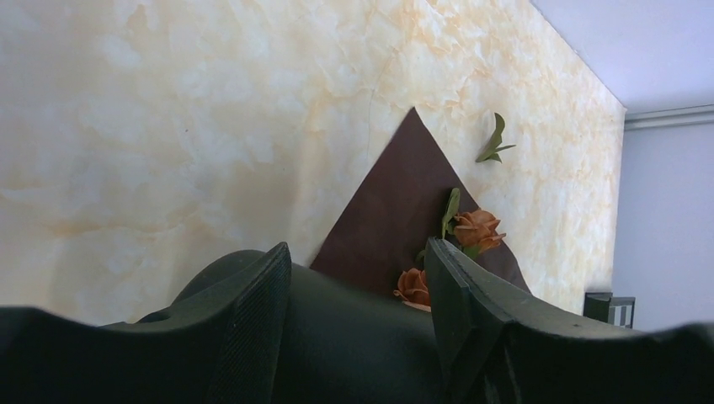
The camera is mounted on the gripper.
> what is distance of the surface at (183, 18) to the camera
7.5 in.
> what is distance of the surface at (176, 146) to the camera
7.5 in.
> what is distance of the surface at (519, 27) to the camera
16.8 in.
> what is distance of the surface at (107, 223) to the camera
6.7 in.
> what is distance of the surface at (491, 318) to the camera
3.0 in.
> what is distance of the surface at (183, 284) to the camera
7.7 in.
